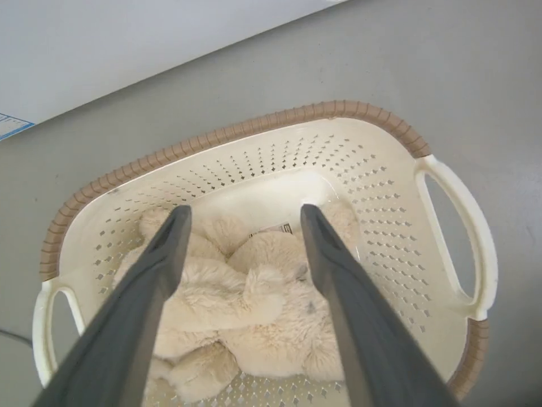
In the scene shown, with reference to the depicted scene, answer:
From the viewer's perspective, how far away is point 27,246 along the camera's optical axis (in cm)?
35.4

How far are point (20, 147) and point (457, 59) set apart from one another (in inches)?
23.61

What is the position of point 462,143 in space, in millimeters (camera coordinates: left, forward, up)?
(-240, 356, 76)

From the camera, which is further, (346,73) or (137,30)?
(346,73)

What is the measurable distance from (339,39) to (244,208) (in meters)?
0.249

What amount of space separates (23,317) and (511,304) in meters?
0.642

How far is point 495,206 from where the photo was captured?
1.164 ft

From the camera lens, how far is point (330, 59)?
35.4 centimetres

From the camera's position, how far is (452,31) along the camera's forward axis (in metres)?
0.357

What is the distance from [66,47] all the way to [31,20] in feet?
0.136

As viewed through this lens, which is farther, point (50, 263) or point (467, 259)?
point (467, 259)

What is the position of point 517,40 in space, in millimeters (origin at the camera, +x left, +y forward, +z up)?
(-321, 357, 212)

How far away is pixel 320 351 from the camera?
0.788 feet

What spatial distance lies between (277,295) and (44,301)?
0.171 meters

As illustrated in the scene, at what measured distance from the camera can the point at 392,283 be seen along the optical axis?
289 mm

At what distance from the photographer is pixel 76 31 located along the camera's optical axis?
218mm

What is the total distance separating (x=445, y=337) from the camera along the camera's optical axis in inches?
8.55

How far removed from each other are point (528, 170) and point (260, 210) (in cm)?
34.1

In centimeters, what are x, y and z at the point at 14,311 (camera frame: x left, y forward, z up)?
(35.8, 35.4, -15.2)

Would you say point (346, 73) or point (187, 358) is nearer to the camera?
point (187, 358)

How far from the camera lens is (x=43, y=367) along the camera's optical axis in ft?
0.553
